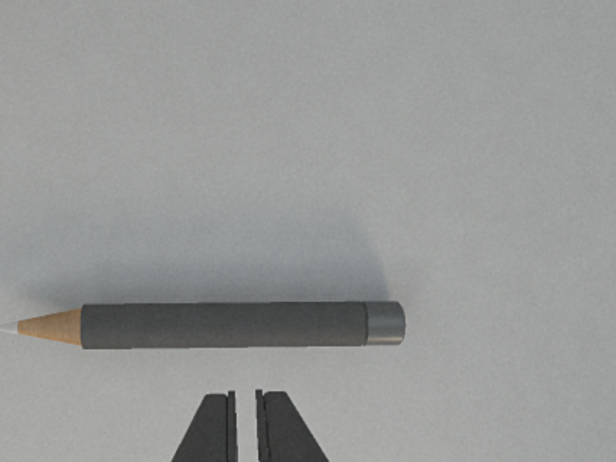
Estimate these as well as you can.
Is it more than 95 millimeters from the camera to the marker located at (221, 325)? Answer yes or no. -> Yes.
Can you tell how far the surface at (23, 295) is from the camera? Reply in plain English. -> Its depth is about 210 millimeters.
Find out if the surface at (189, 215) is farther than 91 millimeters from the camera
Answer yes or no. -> Yes.
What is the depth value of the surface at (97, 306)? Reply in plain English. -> Around 206 millimeters.
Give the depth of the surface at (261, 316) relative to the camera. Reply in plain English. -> 210 millimeters from the camera.
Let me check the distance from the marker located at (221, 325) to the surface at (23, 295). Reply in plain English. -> approx 69 millimeters
